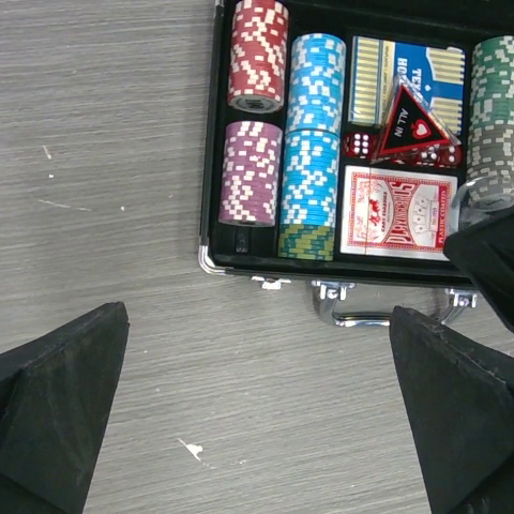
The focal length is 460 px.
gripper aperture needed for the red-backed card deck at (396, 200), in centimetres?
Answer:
8.2 centimetres
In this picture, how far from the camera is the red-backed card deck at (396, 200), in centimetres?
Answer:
34.8 centimetres
